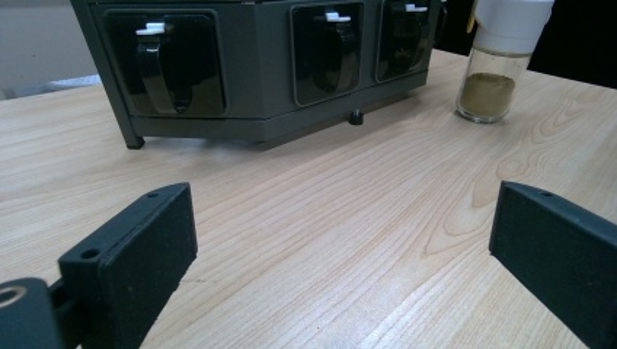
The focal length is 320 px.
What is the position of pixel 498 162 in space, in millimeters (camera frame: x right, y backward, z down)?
(186, -308, -13)

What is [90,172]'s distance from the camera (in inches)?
10.75

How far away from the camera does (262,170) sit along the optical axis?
28.4cm

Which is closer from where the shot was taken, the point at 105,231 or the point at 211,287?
the point at 105,231

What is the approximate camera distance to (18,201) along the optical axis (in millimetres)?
239

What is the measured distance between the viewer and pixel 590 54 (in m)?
0.735

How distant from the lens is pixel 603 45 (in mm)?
717

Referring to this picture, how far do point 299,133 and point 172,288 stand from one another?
278mm

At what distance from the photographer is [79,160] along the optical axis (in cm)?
28.9

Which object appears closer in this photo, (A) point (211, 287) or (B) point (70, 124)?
(A) point (211, 287)

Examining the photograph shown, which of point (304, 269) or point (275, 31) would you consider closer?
point (304, 269)

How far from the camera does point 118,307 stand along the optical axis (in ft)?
0.199

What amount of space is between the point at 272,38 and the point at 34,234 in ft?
0.714

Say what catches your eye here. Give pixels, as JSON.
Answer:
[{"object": "small glass jar", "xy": [502, 66]}]

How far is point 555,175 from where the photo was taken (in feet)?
0.959

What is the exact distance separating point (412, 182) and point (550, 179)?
131 mm

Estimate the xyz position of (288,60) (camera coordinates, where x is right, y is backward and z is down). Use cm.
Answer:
(-1.7, -26.4, -9.6)

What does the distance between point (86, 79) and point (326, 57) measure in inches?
56.68
